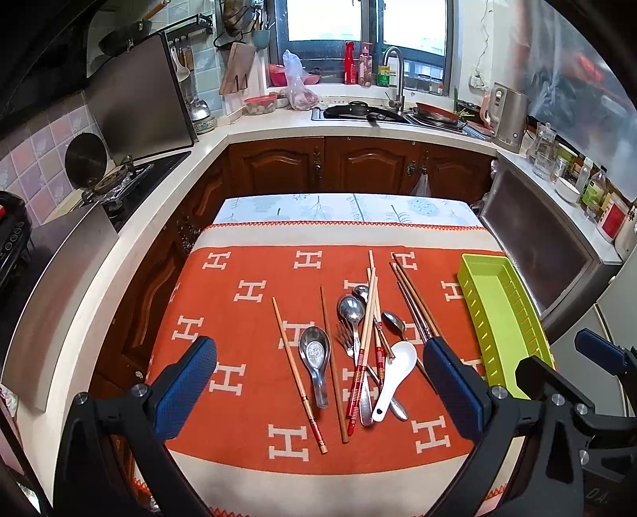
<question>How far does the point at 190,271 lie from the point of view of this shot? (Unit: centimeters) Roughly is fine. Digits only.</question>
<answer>43</answer>
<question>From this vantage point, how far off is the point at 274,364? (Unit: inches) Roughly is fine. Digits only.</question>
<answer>12</answer>
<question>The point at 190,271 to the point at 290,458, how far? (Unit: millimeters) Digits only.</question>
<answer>366</answer>
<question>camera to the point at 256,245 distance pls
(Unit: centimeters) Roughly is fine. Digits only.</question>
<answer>47</answer>
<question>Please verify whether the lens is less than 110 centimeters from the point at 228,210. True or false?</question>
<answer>True.</answer>
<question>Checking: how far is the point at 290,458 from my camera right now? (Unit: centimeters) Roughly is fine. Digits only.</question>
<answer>22</answer>
